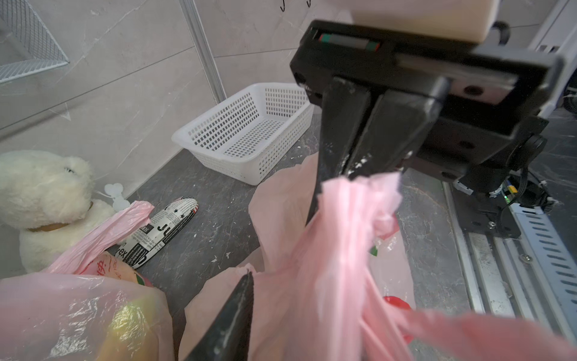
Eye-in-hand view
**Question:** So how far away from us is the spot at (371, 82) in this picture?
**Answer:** Close to 3.3 inches.

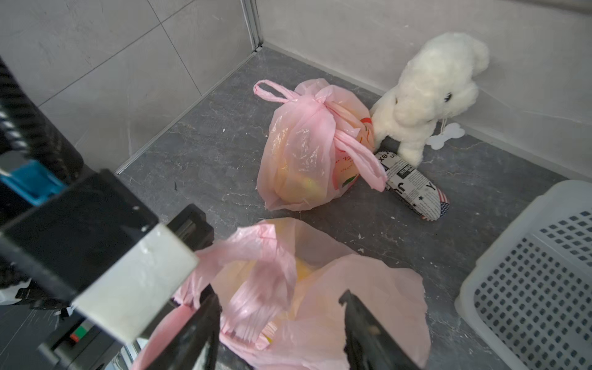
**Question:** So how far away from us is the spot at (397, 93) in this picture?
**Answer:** Close to 13.5 inches.

